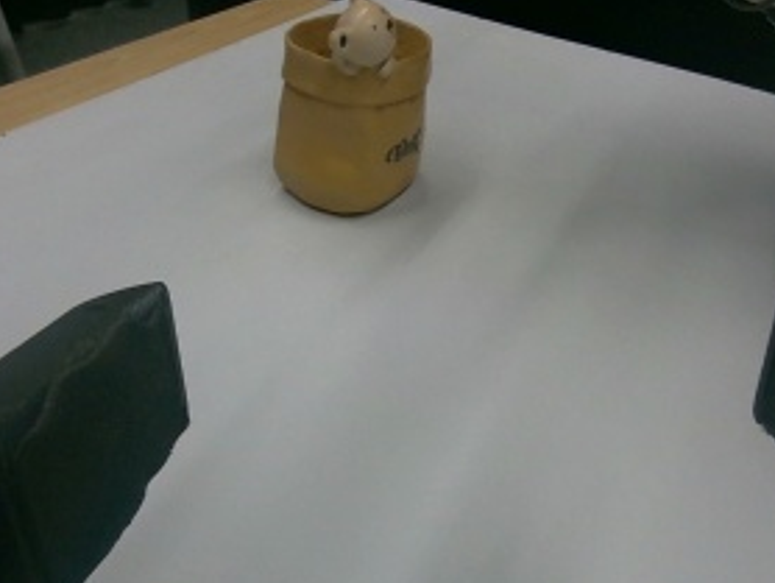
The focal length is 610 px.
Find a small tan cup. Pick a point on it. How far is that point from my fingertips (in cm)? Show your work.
Where the fingertips would meet: at (480, 340), depth ≈ 11.2 cm
Small tan cup: at (349, 115), depth ≈ 28.6 cm
Forward = object depth - fingertip depth = 28.6 - 11.2 = 17.4 cm
Right of the fingertips ≈ -4.6 cm
Down from the fingertips ≈ -10.3 cm
Distance = √(forward² + right² + down²) = √(17.4² + (-4.6)² + (-10.3)²) = 20.7 cm
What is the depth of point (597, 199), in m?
0.363
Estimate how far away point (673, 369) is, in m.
0.265
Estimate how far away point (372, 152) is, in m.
0.299
